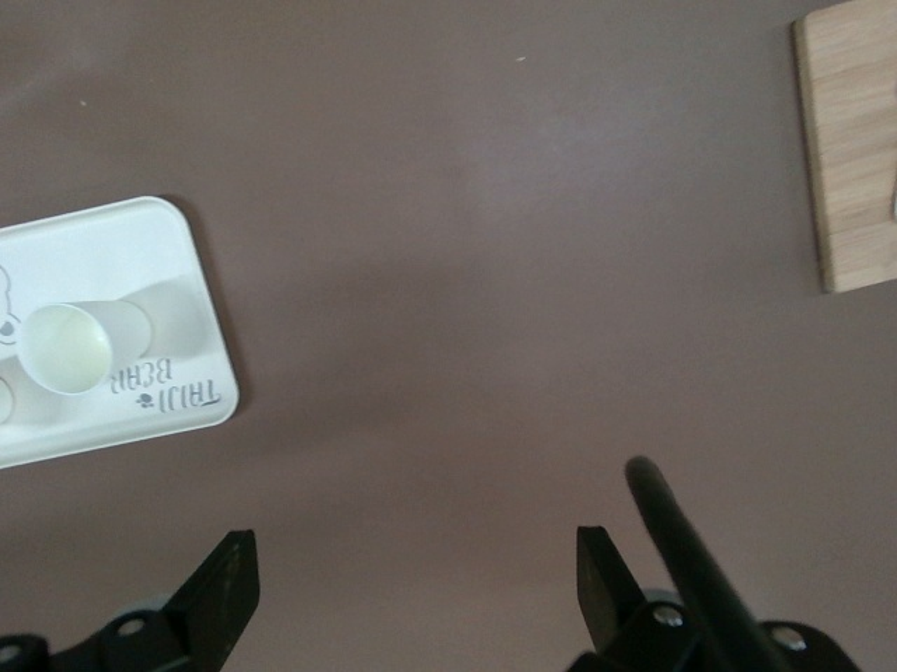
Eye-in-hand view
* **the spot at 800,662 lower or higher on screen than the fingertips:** Lower
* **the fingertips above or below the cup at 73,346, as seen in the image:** Below
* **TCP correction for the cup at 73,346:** Left 29.3 centimeters, up 2.1 centimeters
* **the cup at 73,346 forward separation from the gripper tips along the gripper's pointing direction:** 27.9 centimeters
